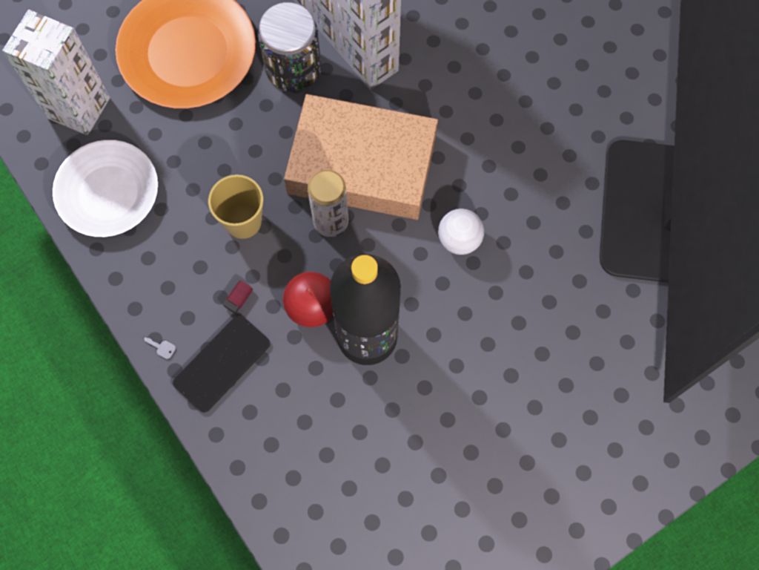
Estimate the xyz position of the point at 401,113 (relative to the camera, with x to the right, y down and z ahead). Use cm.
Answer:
(3.3, -25.5, 154.5)

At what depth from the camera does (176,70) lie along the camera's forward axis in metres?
1.626

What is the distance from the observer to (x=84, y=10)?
65.50 inches

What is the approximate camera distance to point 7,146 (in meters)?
1.591

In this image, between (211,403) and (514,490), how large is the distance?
44.1 cm

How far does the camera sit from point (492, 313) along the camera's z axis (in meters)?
1.511

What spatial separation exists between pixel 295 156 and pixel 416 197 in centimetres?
19.0

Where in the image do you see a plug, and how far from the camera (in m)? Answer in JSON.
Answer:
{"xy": [238, 297], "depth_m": 1.498}

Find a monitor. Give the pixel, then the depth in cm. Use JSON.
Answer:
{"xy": [697, 196], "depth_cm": 133.2}

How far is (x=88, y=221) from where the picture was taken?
1543 millimetres

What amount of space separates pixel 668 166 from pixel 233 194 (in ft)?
2.156

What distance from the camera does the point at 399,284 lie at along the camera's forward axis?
1.276 metres

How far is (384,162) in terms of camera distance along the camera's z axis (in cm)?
152.1

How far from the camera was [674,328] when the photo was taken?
1.368m

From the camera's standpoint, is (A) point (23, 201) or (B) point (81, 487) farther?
(A) point (23, 201)

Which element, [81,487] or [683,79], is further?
[81,487]

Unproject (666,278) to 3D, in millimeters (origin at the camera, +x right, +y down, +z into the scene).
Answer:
(421, -9, 1517)

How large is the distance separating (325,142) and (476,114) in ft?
0.822

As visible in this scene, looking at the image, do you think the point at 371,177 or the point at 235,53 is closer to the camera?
the point at 371,177
